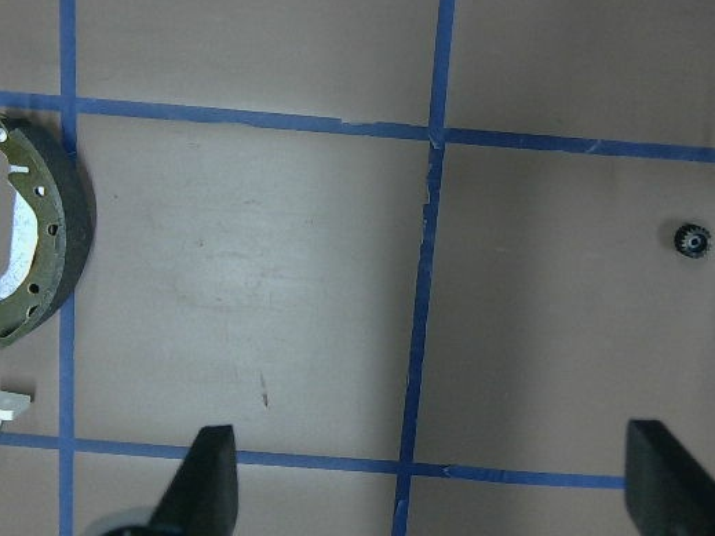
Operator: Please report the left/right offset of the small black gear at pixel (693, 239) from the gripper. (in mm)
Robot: right: 197 mm
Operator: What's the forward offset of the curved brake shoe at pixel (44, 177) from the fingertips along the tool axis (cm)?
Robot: approximately 23.6 cm
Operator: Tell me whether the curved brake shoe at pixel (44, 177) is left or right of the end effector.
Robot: left
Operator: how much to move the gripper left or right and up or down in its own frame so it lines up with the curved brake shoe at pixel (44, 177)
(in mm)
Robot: left: 217 mm and up: 50 mm
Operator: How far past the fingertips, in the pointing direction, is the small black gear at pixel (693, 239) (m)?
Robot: approximately 0.271 m
